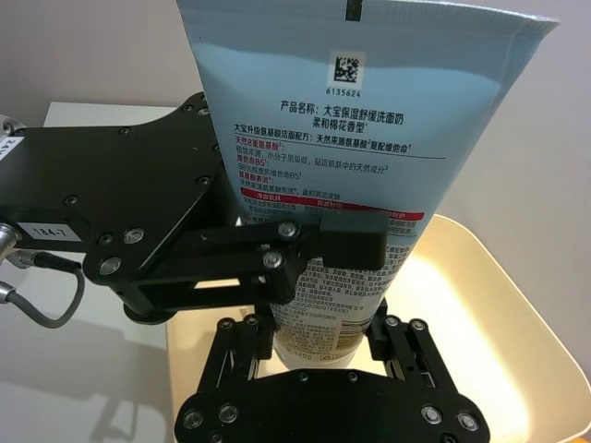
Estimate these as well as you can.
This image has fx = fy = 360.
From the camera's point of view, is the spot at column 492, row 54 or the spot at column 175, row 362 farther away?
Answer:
The spot at column 175, row 362.
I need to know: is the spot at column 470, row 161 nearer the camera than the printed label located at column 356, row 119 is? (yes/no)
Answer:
No.
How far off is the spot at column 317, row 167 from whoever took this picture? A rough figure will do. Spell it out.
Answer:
Ten centimetres.
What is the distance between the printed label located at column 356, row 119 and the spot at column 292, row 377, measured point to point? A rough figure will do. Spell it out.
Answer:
Nine centimetres.
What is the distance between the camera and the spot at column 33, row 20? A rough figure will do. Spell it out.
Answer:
Fifty-one centimetres.
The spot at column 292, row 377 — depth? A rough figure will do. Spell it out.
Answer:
Twelve centimetres.
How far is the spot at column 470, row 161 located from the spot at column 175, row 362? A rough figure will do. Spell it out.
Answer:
Thirty-eight centimetres.
